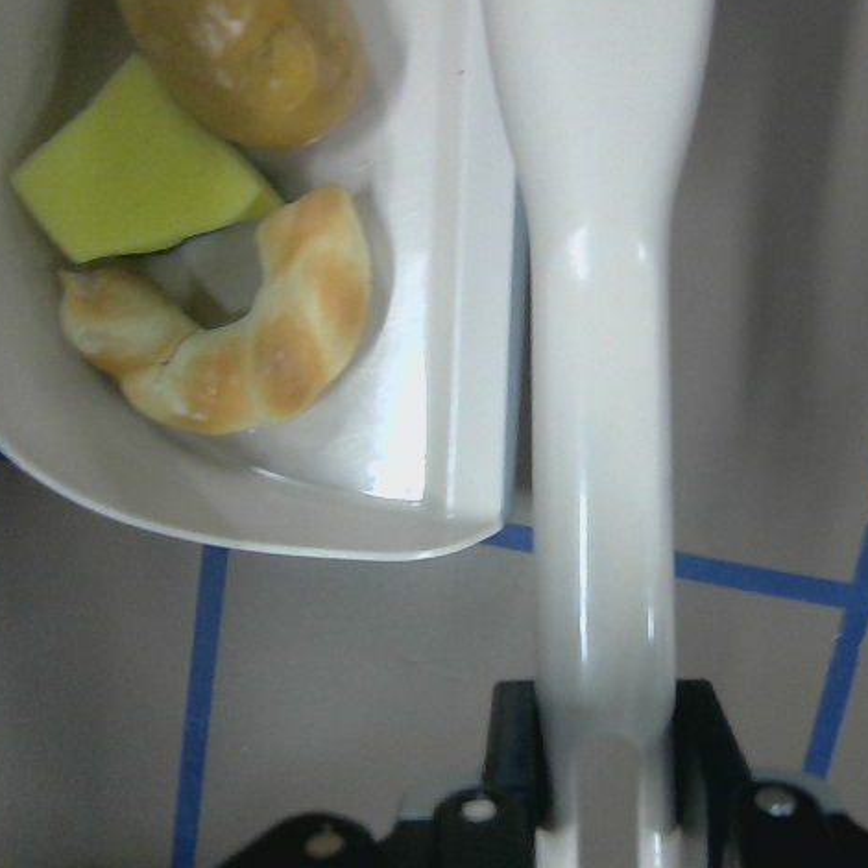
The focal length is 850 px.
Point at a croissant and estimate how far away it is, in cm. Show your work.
Position in the image: (246, 373)
Edge pixels: (102, 369), (367, 283)
Size in the image = √((367 - 102)² + (369 - 283)²) = 279 px
Physical size ≈ 8.7 cm
Depth = focal length · physical size / size in the image = 850 · 8.7 / 279 = 26.5 cm
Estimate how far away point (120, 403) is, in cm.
27.9
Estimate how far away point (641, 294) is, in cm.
14.1
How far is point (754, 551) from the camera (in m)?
0.312
